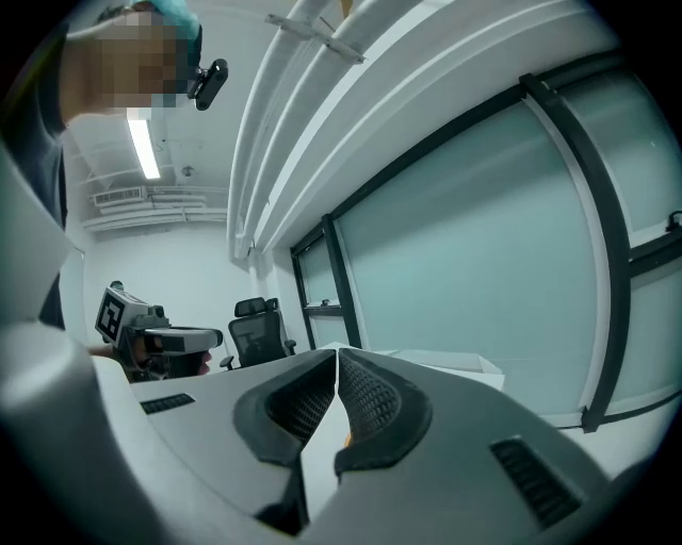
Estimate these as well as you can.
For the spot at (305, 275) versus the spot at (259, 340), the deeper object is the spot at (305, 275).
From the camera, the spot at (216, 360) is more distant than the spot at (427, 335) by 1.1 m.
Between the spot at (350, 258) and the spot at (232, 281), the one lying at greater depth is the spot at (232, 281).
From where the picture was taken, the spot at (238, 203) is about 1.2 m away.
